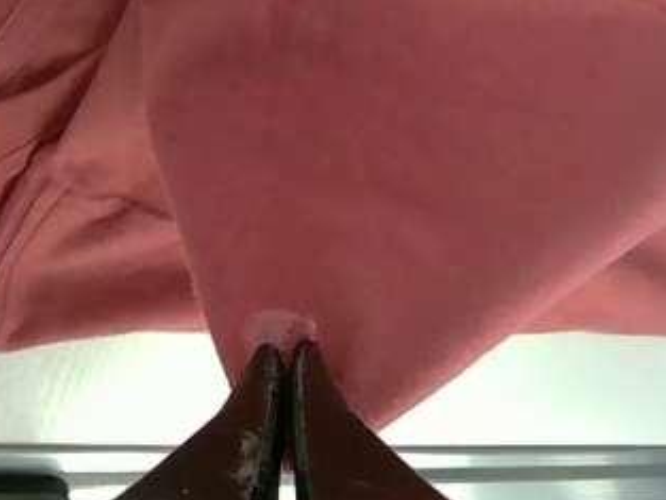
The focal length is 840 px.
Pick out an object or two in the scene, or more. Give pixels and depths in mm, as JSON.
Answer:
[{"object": "cloth", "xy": [450, 41], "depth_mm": 257}]

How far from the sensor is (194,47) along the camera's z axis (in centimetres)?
23.2

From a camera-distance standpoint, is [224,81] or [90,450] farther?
[90,450]

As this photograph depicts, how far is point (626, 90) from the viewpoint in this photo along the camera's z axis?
276 millimetres

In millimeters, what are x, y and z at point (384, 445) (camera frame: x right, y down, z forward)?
(6, 22, 93)

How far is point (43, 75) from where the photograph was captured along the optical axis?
22.8cm

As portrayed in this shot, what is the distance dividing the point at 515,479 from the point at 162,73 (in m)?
0.310

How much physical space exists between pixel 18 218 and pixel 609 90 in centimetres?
19.1

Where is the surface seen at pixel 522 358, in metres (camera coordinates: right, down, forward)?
(0.087, 0.050, 0.390)

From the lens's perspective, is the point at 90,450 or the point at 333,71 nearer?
the point at 333,71

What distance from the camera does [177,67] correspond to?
0.761ft

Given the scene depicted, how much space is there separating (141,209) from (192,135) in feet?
0.147

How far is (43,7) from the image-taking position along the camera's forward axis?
217 mm

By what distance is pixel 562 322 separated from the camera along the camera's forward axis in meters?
0.378

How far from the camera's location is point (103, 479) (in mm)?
328

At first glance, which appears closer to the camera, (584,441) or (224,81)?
(224,81)

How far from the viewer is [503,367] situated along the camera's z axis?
0.388m

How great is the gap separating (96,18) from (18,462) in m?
0.169
